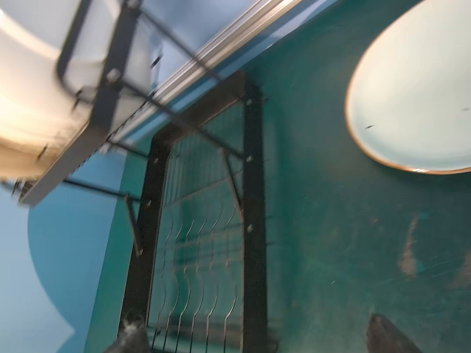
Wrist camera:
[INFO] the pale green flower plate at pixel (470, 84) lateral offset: 218 millimetres to the right
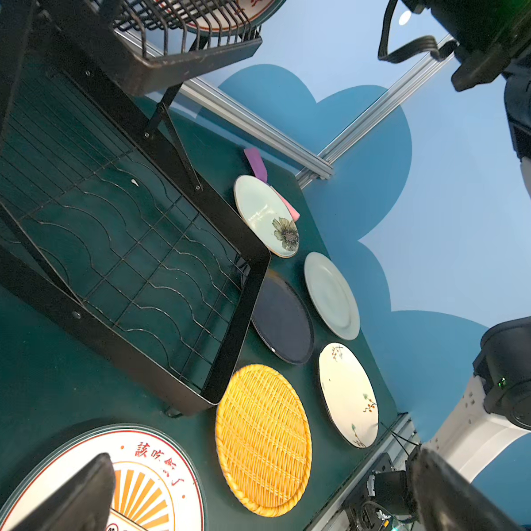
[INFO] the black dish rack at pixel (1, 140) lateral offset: 153 millimetres to the left
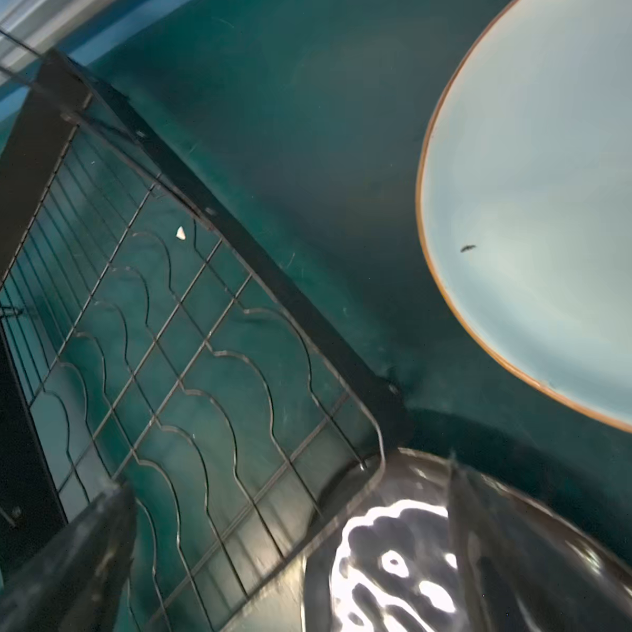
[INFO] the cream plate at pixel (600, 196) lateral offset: 142 millimetres to the right
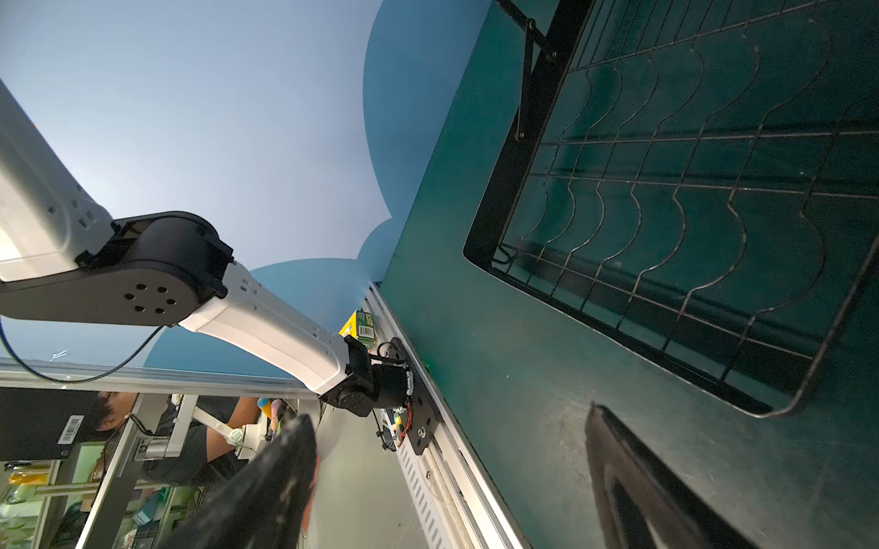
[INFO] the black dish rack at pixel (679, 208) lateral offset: 205 millimetres to the right
